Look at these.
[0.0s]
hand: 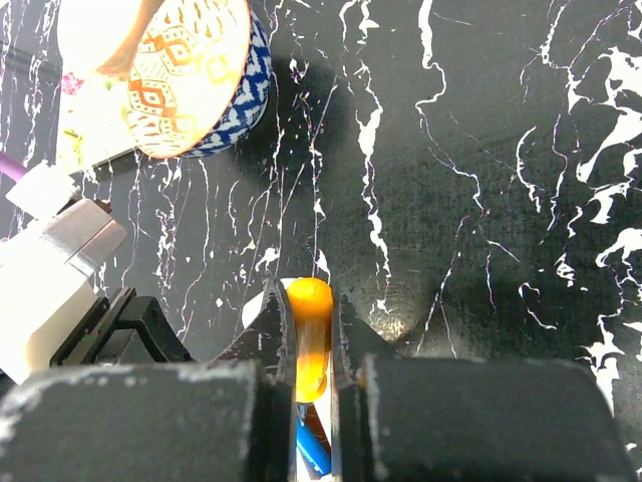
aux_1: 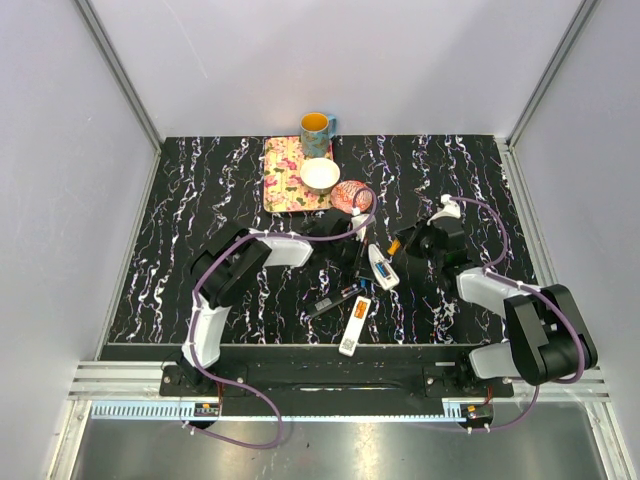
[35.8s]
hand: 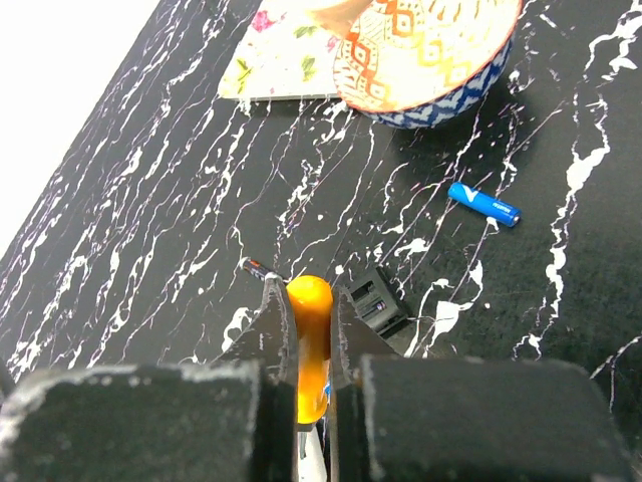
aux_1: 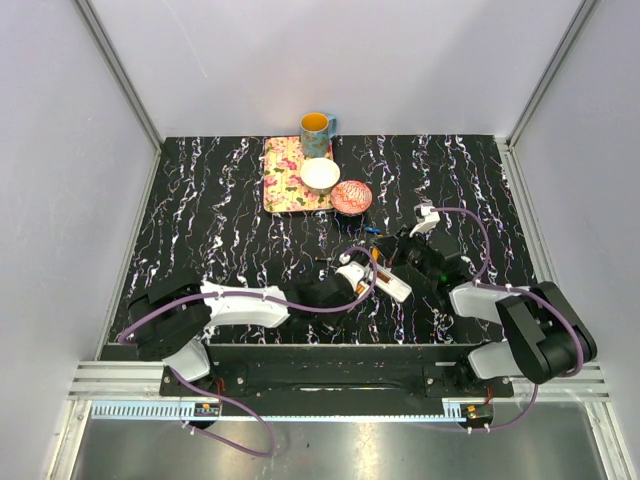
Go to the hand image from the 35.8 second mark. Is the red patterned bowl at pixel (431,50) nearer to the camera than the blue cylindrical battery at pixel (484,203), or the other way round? the blue cylindrical battery
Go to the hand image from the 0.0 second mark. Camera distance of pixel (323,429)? approx. 8.6 inches
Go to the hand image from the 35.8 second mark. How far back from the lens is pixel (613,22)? approx. 9.2 inches
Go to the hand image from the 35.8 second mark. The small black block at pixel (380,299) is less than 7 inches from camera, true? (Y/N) N
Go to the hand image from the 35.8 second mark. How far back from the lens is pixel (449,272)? approx. 9.0 inches
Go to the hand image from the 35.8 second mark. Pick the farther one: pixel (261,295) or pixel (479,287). pixel (261,295)
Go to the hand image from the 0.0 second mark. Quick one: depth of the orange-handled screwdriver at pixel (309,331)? approx. 5.0 inches
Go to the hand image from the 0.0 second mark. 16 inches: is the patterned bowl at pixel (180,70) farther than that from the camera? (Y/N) N
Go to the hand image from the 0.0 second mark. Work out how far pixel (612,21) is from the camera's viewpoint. approx. 6.7 inches
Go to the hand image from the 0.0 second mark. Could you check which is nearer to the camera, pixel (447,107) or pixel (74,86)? pixel (447,107)
